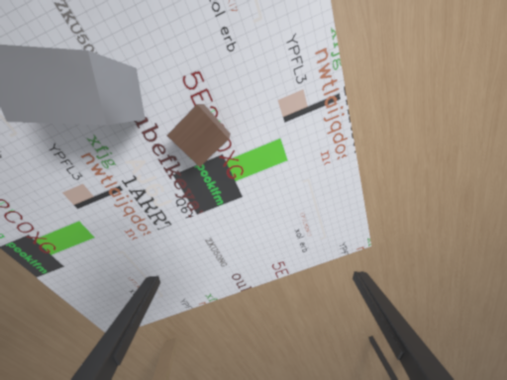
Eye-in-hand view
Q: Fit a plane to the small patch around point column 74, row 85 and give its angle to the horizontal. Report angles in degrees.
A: ~0 degrees
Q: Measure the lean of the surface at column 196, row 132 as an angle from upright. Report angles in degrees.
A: ~90 degrees
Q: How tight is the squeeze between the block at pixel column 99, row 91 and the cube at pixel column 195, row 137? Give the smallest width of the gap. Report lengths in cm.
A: ~4.4 cm
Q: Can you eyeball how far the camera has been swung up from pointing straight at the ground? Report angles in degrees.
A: ~24 degrees
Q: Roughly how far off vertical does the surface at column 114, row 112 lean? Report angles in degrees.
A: ~0 degrees
